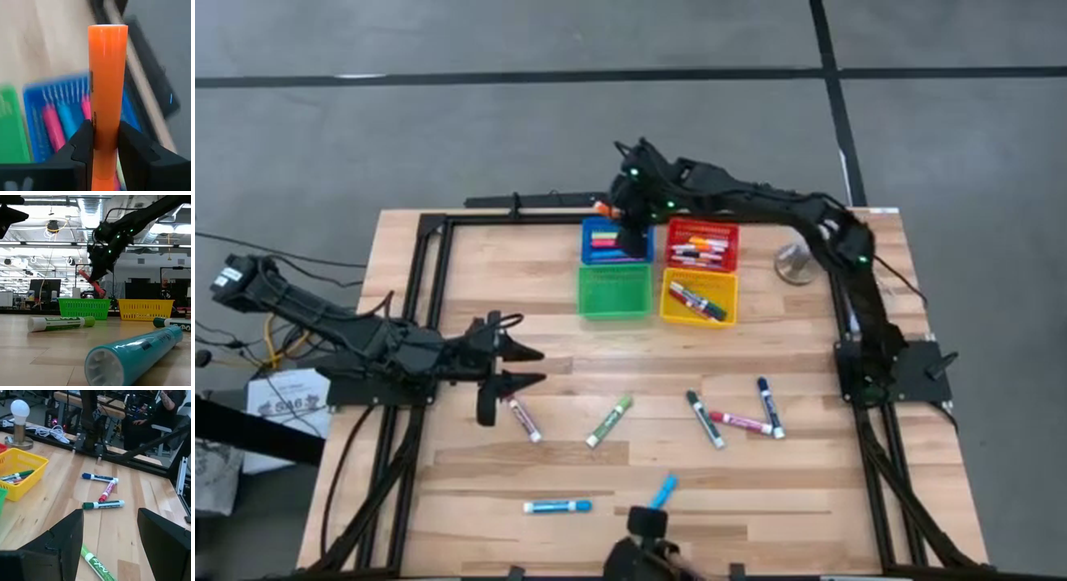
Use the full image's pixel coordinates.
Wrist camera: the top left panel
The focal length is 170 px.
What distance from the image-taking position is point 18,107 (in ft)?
0.599

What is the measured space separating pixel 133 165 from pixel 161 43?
141.4 centimetres

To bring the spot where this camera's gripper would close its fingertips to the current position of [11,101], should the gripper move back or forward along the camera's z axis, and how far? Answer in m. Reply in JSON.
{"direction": "forward", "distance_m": 0.090}

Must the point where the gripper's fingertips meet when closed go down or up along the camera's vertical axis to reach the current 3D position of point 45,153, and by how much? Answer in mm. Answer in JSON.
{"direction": "down", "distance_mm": 46}

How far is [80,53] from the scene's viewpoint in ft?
0.921

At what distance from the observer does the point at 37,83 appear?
0.252m

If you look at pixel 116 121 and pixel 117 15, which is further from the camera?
pixel 117 15

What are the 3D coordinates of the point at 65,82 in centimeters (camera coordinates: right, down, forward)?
(-3.5, -1.5, 20.1)

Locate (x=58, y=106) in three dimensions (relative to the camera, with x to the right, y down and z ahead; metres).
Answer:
(-0.048, 0.014, 0.224)

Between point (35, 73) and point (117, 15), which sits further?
point (117, 15)

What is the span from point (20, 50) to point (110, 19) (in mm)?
160

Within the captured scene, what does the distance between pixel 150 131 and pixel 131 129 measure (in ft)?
0.544

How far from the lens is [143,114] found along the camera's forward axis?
251 millimetres

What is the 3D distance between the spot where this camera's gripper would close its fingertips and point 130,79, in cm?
16.9

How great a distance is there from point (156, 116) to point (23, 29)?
256 mm

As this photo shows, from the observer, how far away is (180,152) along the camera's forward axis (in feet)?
3.463

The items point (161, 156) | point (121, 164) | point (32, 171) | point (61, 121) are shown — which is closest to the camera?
point (32, 171)

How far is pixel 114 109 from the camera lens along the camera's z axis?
8.9 centimetres

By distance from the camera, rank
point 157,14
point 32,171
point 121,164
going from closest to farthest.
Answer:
point 32,171, point 121,164, point 157,14

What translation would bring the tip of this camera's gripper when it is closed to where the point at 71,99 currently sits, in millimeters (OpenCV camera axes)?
(-38, -14, 118)

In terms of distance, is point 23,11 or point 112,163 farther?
point 23,11

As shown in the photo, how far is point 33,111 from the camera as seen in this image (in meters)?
0.191

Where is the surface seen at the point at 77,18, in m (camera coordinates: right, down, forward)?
(-0.032, -0.137, 0.307)

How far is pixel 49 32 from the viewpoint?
0.289 meters

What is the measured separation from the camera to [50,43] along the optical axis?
0.281 metres

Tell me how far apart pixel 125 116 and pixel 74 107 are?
74 mm

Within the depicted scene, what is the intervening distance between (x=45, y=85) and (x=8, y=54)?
0.119 m
